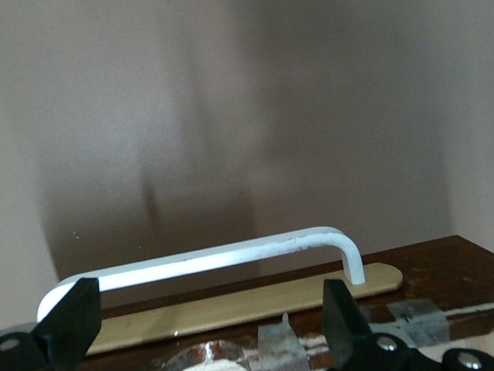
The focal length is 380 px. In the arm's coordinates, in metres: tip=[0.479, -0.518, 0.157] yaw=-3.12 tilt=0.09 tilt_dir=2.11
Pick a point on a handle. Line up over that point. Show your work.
Handle: at (214, 257)
Spot straight below the gripper: (213, 258)
Gap right in the image ≈ 0.000 m
Gap up in the image ≈ 0.000 m
Image right, in the arm's axes = (cos(yaw), sin(yaw)) = (cos(-3.12), sin(-3.12)) = (-1.000, -0.022)
Image up, in the arm's axes = (-sin(yaw), cos(yaw)) = (0.022, -1.000)
Move = gap right × image right + gap up × image up = 0.000 × (-1.000, -0.022) + 0.000 × (0.022, -1.000) = (0.000, 0.000) m
New position = tip + move = (0.479, -0.518) + (0.000, 0.000) = (0.479, -0.518) m
Length of the move = √(0.000² + 0.000²) = 0.000 m
Lined up before moving (within 0.02 m)? 0.000 < 0.02, so yes
